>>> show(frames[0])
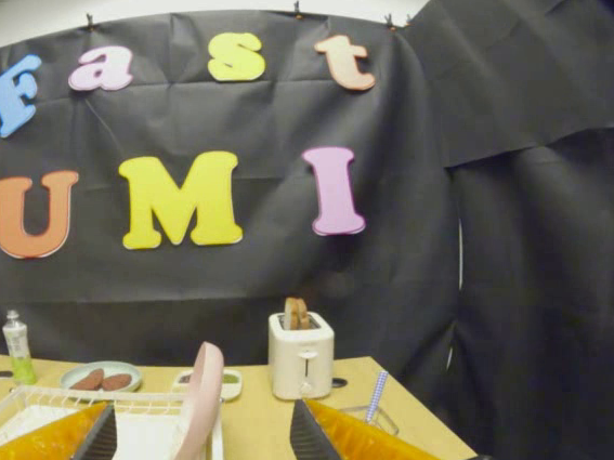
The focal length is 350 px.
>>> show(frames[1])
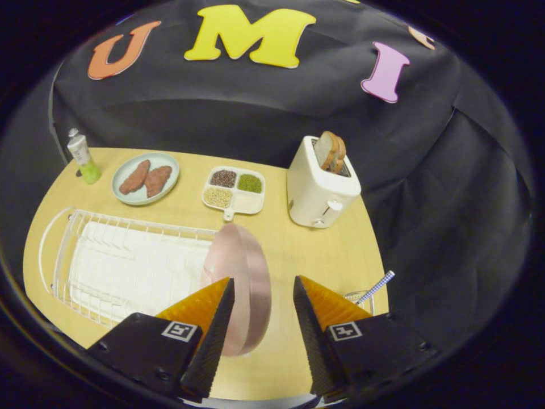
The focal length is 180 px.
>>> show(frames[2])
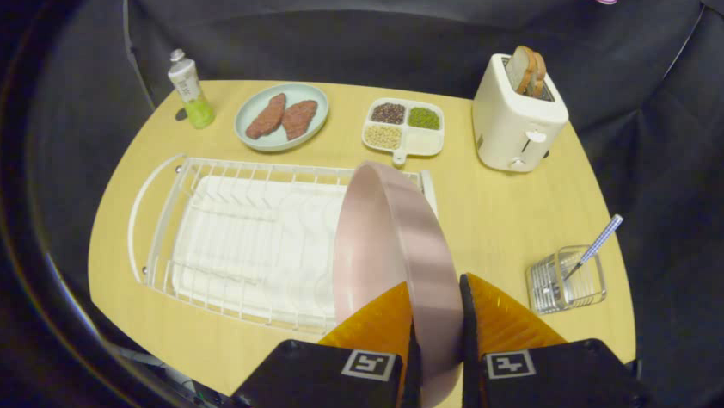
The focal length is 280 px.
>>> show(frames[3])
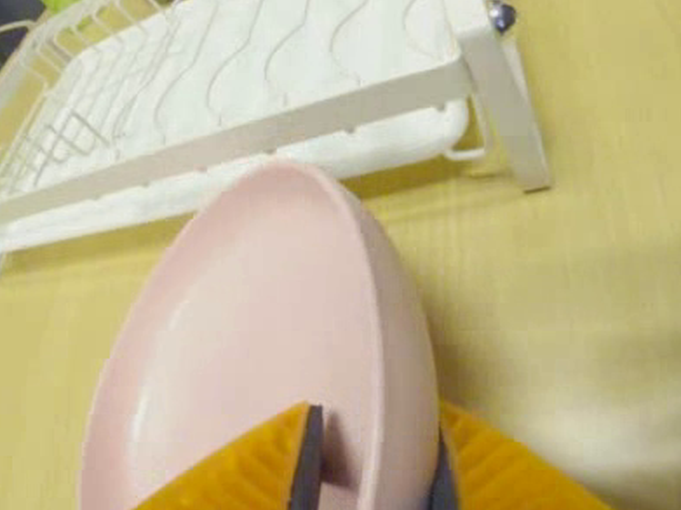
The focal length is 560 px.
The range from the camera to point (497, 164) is 23.2 centimetres.
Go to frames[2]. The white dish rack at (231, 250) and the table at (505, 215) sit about 46.9 centimetres from each other.
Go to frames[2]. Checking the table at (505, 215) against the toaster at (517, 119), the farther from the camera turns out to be the table.
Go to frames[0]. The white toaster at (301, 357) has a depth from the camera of 63.6 centimetres.
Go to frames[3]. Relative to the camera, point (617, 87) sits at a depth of 22.6 centimetres.
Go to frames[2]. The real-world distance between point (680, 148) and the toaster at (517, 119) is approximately 67.0 centimetres.
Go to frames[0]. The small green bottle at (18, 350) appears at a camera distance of 52.7 centimetres.
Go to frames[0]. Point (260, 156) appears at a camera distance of 101.7 centimetres.
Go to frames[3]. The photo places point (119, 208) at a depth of 29.5 centimetres.
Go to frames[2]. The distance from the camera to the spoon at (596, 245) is 25.7 centimetres.
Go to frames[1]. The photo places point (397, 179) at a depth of 77.5 centimetres.
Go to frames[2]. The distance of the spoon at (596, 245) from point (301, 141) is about 53.4 centimetres.
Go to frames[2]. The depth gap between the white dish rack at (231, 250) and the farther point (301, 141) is 12.1 centimetres.
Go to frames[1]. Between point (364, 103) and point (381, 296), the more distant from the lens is point (364, 103).
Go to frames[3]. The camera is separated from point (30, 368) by 31.3 centimetres.
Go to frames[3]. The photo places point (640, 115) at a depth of 21.4 centimetres.
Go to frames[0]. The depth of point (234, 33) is 103.5 centimetres.
